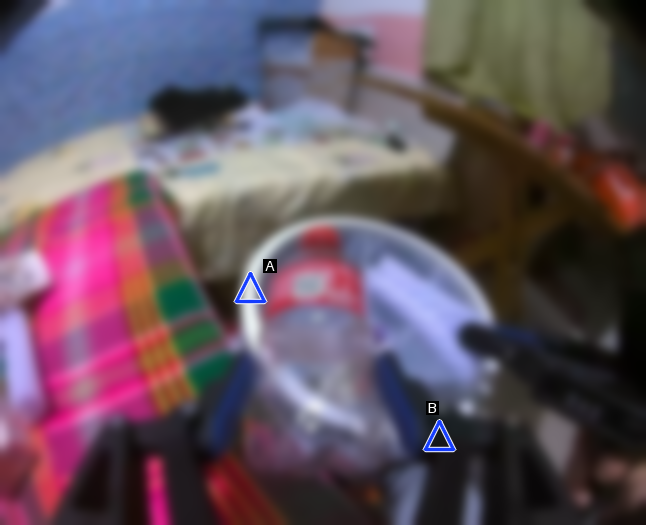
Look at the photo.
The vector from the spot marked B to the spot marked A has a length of 16.5 cm.
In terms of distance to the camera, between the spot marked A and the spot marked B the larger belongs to the spot marked A.
